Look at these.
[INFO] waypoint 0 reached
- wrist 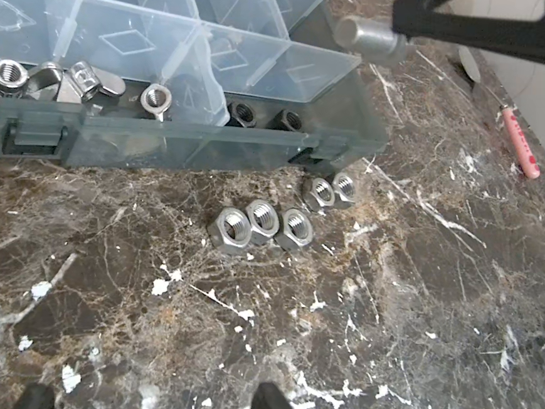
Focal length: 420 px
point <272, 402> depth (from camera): 9.1 cm.
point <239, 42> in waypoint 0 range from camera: 26.6 cm.
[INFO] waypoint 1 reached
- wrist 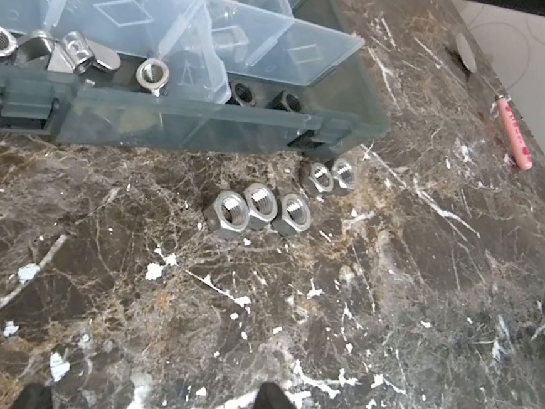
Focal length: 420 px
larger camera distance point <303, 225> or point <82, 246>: Point <303, 225>.
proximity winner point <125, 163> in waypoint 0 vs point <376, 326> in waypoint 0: Point <125, 163> in waypoint 0.
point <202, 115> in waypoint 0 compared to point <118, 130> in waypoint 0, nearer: Point <118, 130> in waypoint 0.
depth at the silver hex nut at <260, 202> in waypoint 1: 27.5 cm.
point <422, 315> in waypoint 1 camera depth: 35.3 cm.
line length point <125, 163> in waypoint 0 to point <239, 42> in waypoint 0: 10.4 cm.
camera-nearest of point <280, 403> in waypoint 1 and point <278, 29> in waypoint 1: Point <280, 403> in waypoint 1.
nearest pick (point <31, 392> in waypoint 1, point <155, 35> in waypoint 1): Point <31, 392> in waypoint 1.
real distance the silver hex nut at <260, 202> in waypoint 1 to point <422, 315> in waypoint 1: 15.4 cm.
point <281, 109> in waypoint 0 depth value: 35.2 cm.
